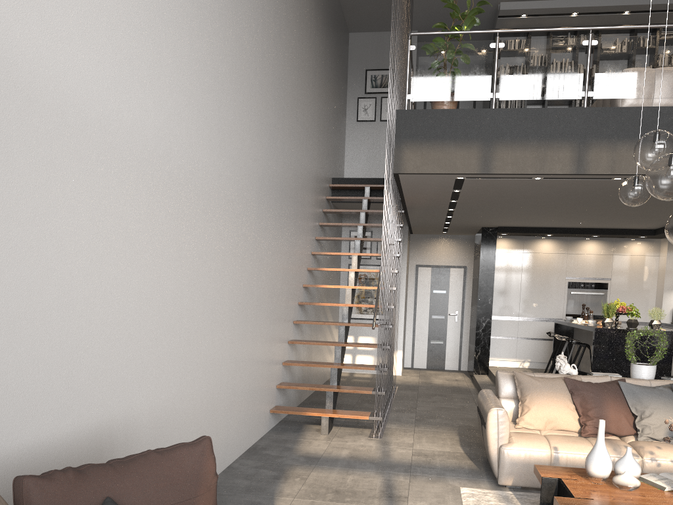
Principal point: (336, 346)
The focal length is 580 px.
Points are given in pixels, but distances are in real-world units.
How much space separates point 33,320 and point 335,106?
25.3 feet

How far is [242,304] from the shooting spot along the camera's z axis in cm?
496

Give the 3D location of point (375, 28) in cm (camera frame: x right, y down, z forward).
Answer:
(67, -541, 981)

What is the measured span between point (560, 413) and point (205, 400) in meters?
2.89

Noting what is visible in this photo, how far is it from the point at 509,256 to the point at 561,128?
482 centimetres

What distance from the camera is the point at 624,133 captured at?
526cm

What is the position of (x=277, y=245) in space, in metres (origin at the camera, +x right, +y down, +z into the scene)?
(-0.62, -1.04, 5.98)

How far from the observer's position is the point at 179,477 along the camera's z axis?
6.94ft

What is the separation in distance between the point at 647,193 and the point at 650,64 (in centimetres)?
264

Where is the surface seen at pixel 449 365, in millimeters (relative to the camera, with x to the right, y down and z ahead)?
(2237, 378, 11418)

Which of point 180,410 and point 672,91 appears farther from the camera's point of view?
point 672,91

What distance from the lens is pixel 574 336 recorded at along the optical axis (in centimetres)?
907

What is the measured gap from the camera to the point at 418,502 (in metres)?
4.13

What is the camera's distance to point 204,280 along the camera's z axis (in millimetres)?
4075

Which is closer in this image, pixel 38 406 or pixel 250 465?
pixel 38 406

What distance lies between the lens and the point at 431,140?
5528 millimetres

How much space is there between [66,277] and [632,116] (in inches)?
200

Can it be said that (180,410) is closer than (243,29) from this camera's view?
Yes

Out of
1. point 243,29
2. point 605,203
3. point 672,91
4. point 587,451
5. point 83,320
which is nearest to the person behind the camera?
point 83,320

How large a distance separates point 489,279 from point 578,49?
4.77 metres

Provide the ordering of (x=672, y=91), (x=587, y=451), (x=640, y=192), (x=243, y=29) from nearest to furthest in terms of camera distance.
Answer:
(x=640, y=192), (x=587, y=451), (x=243, y=29), (x=672, y=91)

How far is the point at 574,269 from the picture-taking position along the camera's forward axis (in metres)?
9.91

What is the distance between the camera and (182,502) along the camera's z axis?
2079 mm
